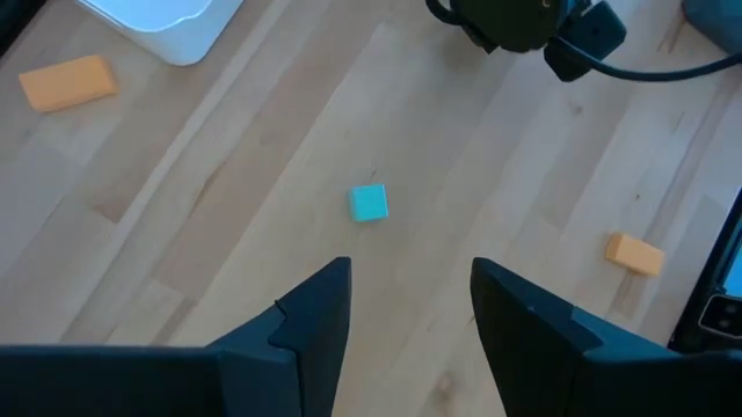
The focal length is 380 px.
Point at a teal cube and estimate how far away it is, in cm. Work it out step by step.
Location: (369, 209)
Edge pixels: (365, 185), (371, 220)
Apparent size = sqrt((371 - 365)^2 + (220 - 185)^2) = 36 px
Physical size ≈ 3.3 cm
Distance from the camera = focal length * physical size / apparent size = 380 * 3.3 / 36 = 34.8 cm
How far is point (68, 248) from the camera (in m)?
0.317
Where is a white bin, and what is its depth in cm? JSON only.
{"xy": [176, 27], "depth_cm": 27.1}
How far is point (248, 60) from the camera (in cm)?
35.2
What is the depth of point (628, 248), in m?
0.412
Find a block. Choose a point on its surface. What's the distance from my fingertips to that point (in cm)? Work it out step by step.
Where the fingertips would meet: pixel (409, 278), depth ≈ 11.0 cm
Block: pixel (75, 81), depth ≈ 31.3 cm
Ahead = object depth - fingertip depth = 31.3 - 11.0 = 20.3 cm
Right of the fingertips ≈ -26.2 cm
Down from the fingertips ≈ -13.0 cm
Straight-line distance = sqrt(ahead^2 + right^2 + down^2) = sqrt(20.3^2 + (-26.2)^2 + (-13.0)^2) = 35.6 cm
